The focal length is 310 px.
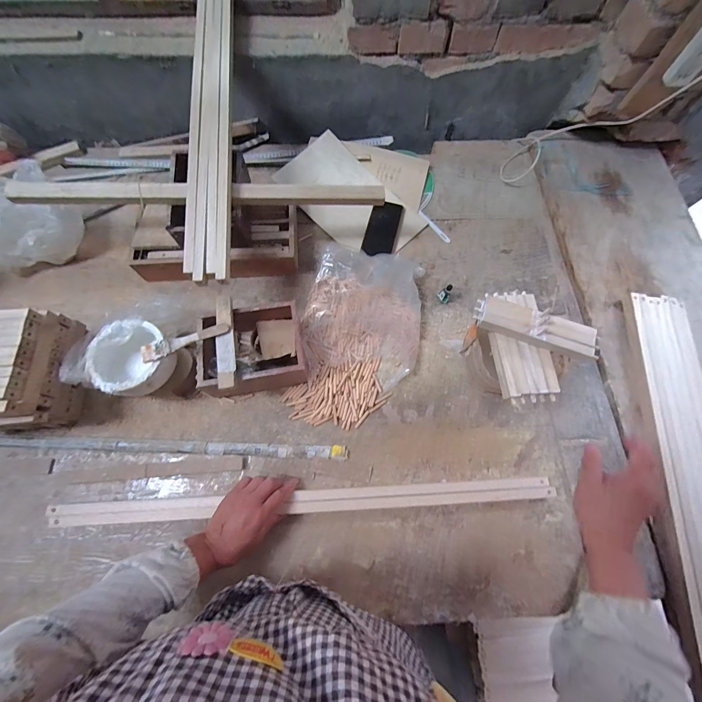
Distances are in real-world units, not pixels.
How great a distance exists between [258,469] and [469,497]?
372 mm

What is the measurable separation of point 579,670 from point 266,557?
419mm

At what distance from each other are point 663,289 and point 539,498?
0.56 m

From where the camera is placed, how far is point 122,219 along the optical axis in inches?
28.99

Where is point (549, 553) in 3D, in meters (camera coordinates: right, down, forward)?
(0.339, 0.347, 0.530)

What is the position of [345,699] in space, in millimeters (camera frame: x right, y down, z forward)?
(-4, 241, 214)

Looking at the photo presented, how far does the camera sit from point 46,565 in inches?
19.71

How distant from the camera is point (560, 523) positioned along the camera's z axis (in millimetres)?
547

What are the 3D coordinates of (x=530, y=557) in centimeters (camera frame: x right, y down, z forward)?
(30.1, 34.7, 52.0)

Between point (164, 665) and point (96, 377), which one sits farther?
point (96, 377)

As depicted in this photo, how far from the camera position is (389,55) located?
27.90 inches

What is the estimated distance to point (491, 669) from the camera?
943 mm

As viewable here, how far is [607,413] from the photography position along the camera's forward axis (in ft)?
2.03

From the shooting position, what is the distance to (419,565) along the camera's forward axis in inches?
20.41

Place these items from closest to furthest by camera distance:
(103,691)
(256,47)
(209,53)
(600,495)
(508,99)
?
(103,691)
(600,495)
(209,53)
(256,47)
(508,99)

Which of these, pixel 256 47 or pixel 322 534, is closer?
pixel 322 534

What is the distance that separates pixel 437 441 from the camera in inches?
23.00

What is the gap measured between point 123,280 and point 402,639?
86.0 cm

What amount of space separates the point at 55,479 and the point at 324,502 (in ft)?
1.53

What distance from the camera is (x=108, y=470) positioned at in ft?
1.78

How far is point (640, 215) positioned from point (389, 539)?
971 mm

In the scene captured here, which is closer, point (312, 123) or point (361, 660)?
point (361, 660)

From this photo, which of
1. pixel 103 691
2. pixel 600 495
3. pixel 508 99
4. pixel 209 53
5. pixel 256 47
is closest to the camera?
pixel 103 691
